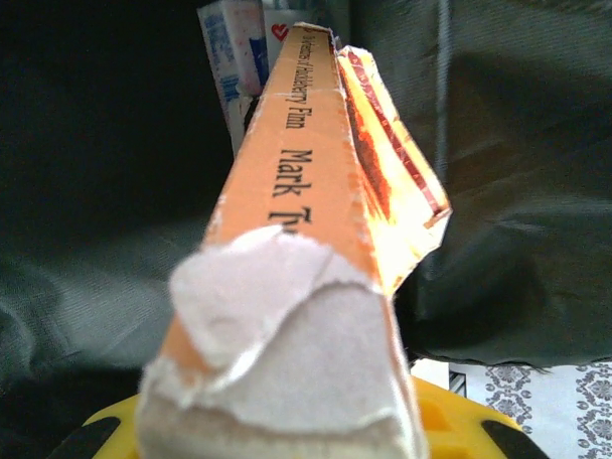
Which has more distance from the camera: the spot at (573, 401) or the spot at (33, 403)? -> spot at (573, 401)
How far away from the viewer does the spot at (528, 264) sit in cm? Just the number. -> 23.7
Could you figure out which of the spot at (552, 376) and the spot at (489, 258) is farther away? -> spot at (552, 376)
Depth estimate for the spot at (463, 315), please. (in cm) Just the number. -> 27.0
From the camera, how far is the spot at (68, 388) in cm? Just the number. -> 18.2
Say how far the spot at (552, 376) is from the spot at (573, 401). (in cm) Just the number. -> 4.3
